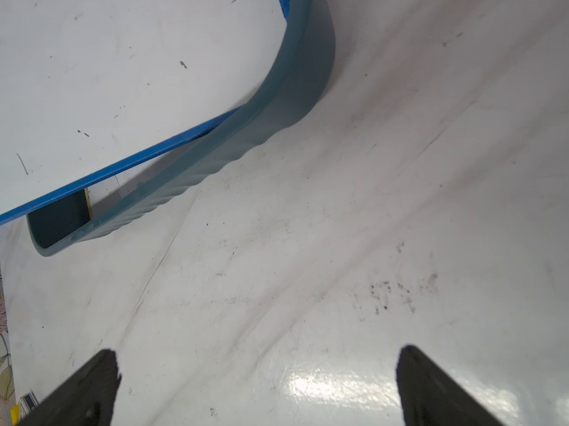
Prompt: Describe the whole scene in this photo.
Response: A white panel with a blue edge and a curved blue-grey strip beside it lies across the upper left of a pale, streaked surface. Dark marks are scattered on the panel and the surface, and two dark gripper fingertips show along the bottom. A few partly visible, colourful items sit at the lower left edge.

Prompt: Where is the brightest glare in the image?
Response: The brightest glare is a reflection on the pale surface near the bottom, between the two dark fingertips.

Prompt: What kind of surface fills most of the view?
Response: A glossy, whitish surface with grey streaks

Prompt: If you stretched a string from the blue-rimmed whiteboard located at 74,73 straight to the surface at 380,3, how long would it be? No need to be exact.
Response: 20 cm

